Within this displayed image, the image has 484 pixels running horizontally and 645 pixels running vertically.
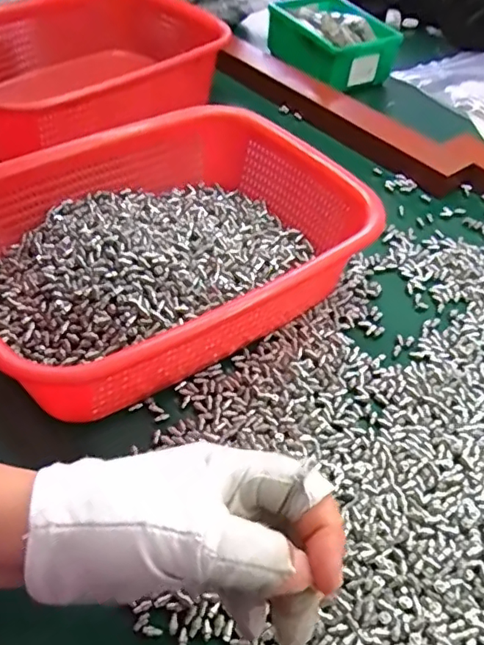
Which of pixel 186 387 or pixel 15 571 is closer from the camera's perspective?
pixel 15 571

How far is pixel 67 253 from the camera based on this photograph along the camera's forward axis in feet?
1.269

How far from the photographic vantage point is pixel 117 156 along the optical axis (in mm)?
453

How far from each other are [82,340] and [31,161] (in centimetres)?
14.6

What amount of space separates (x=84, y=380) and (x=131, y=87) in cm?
34.4

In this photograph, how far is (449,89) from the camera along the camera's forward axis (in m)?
0.699

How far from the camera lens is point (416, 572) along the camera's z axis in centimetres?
29.1

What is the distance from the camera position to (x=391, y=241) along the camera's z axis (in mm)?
496

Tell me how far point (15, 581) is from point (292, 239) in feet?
1.115

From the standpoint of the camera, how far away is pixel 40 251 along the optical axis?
40.4 cm

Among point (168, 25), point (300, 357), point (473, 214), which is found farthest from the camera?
point (168, 25)

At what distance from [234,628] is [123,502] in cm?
11.7

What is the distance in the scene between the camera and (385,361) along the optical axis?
15.73 inches

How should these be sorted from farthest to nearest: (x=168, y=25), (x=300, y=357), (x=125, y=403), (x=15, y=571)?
(x=168, y=25)
(x=300, y=357)
(x=125, y=403)
(x=15, y=571)

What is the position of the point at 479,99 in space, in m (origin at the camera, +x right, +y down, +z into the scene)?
(0.268, -0.250, 0.683)

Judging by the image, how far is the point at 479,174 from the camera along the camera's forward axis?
0.557 m

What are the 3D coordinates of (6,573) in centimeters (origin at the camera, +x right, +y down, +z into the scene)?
(-9.0, 9.6, 20.5)

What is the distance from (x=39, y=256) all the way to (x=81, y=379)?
154mm

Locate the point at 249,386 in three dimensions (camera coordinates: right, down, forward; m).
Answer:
(0.005, 0.042, 0.371)

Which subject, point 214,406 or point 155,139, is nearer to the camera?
point 214,406

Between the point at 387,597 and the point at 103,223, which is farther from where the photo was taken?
the point at 103,223

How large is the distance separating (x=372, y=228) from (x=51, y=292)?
0.717ft

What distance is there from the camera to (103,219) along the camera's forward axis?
41.1 centimetres
